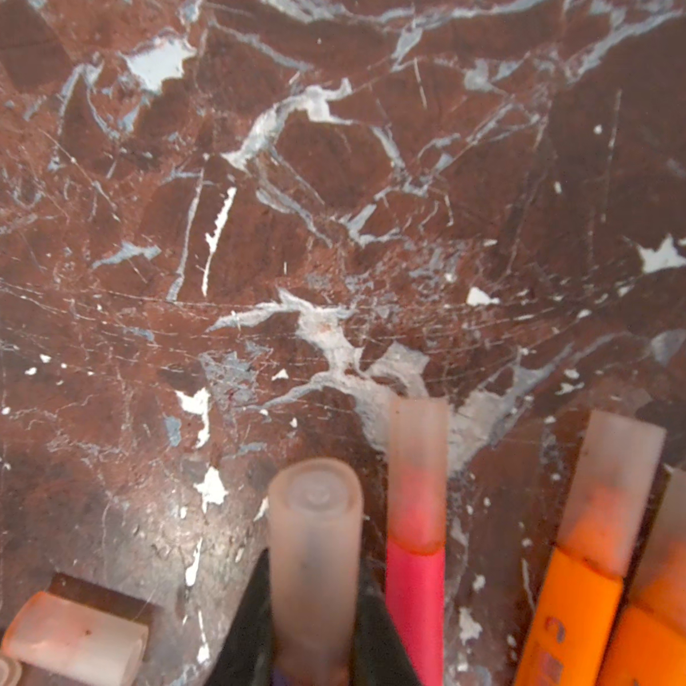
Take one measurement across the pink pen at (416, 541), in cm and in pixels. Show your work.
Real size ~ 1.5 cm
Edge pixels: (387, 541), (445, 542)
Apparent size = sqrt((445 - 387)**2 + (542 - 541)**2) = 58 px
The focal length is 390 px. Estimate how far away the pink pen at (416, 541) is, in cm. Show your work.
Distance = focal length * real size / apparent size = 390 * 1.5 / 58 = 10.1 cm
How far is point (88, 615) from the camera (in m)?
0.11
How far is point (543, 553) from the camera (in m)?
0.11
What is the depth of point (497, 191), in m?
0.11
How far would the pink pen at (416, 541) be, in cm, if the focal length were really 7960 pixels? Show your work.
Distance = focal length * real size / apparent size = 7960 * 1.5 / 58 = 205.9 cm
